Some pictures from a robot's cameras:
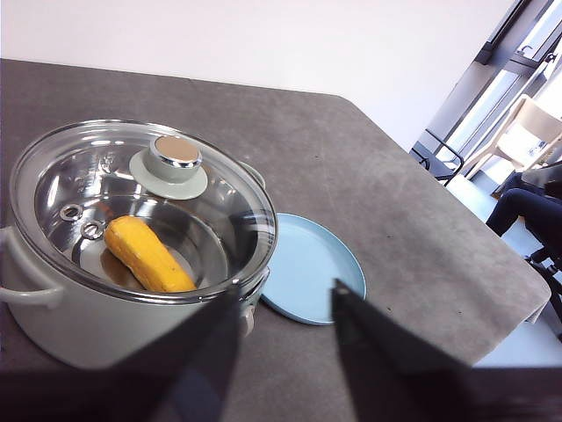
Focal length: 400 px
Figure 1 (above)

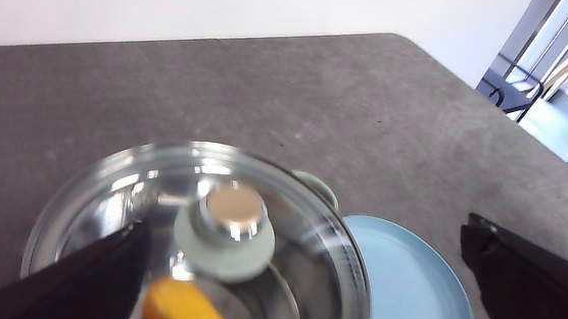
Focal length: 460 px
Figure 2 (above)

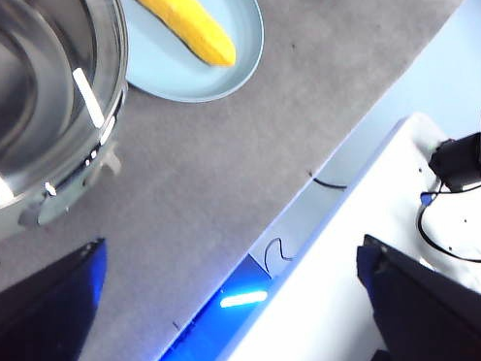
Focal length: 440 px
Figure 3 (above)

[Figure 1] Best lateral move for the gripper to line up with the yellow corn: left.
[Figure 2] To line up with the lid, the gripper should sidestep left.
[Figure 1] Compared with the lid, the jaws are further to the right in the image.
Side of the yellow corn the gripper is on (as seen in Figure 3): right
